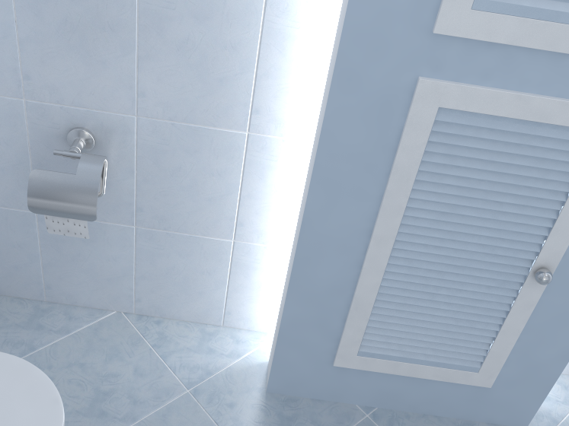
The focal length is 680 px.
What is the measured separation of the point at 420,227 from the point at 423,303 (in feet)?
0.74

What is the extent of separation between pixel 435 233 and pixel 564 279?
318 mm

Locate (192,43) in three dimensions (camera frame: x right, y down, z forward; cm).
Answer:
(-19, -35, 138)

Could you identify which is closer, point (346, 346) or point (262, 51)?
point (262, 51)

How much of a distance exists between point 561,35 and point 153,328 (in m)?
1.30

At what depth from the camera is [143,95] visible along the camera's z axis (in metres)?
1.47

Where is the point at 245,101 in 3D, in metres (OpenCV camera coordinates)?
(-0.09, -0.24, 1.47)

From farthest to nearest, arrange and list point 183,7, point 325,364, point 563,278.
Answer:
point 325,364 → point 563,278 → point 183,7

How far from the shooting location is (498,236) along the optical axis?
1405 millimetres

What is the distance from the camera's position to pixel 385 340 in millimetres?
1630

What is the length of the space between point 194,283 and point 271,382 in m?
0.33

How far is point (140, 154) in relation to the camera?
1.57m

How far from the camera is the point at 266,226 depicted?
1.69 metres

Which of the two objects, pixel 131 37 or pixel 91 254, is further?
pixel 91 254

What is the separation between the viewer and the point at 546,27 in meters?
1.11

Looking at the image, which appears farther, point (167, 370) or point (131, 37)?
point (167, 370)

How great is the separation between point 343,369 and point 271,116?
0.67 m

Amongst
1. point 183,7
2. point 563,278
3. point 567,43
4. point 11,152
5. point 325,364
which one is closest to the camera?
point 567,43

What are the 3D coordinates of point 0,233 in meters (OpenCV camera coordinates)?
(-0.74, 0.05, 1.76)

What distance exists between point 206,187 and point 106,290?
1.57ft

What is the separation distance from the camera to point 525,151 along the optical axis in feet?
4.17

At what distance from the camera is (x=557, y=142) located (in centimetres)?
126

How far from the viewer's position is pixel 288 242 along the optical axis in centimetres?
172
